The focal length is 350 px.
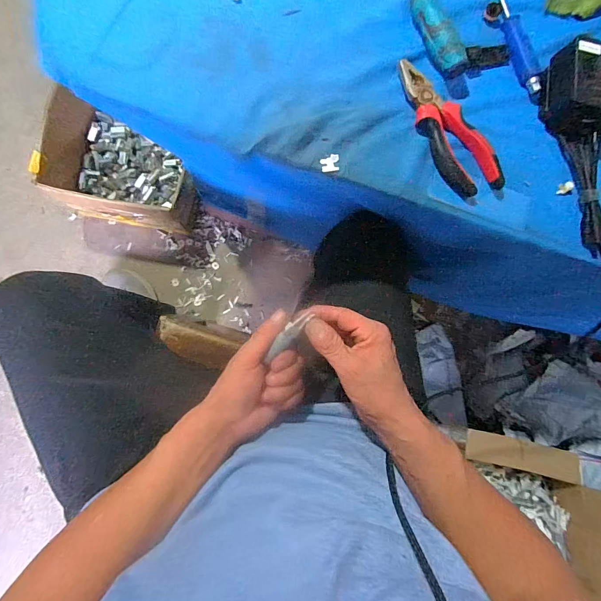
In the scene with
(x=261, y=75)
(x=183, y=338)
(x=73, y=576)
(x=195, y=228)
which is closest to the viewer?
(x=73, y=576)

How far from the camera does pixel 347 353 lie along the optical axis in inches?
12.60

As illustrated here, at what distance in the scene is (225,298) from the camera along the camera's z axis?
95.0cm

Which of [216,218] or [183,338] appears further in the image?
[216,218]

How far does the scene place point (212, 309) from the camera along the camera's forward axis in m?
0.95

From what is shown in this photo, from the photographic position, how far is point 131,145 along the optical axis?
0.88 m

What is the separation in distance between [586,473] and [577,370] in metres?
0.23

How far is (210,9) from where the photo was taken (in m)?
0.34

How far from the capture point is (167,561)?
0.29 m

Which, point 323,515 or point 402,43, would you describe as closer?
point 323,515

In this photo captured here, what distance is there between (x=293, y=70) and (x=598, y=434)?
96.8 cm

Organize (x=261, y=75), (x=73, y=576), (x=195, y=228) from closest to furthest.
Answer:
(x=73, y=576) → (x=261, y=75) → (x=195, y=228)

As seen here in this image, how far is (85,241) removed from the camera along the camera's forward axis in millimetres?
908

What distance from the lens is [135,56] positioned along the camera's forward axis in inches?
13.26

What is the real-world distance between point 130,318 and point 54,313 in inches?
4.07

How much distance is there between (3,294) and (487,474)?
38.78 inches

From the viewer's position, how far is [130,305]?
0.56m

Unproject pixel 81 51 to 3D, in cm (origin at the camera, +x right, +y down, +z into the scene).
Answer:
(-21.3, -24.3, 33.0)

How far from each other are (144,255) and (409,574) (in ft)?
2.91

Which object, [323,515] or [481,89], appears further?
[481,89]

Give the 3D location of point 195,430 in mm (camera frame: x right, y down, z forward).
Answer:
(-95, 117, 331)

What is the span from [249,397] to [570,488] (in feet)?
2.77

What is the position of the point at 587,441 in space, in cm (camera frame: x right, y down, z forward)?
(65.4, 31.7, 80.9)
